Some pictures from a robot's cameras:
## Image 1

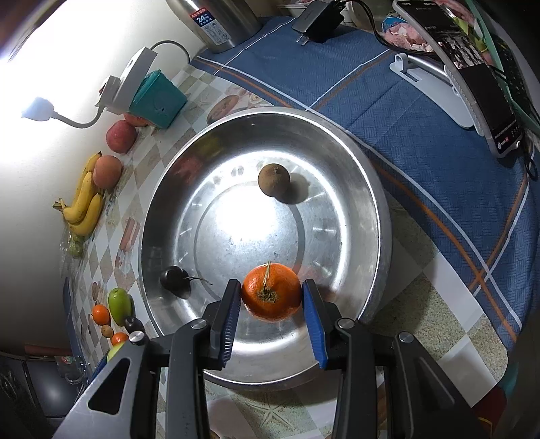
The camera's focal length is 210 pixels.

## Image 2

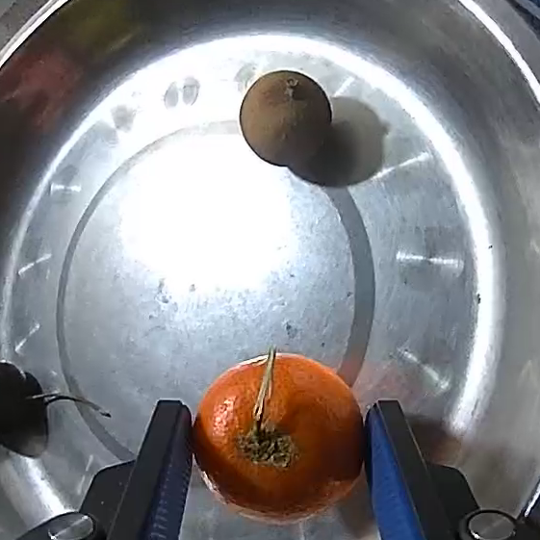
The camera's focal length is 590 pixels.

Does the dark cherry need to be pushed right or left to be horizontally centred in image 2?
right
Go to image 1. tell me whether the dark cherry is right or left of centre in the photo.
left
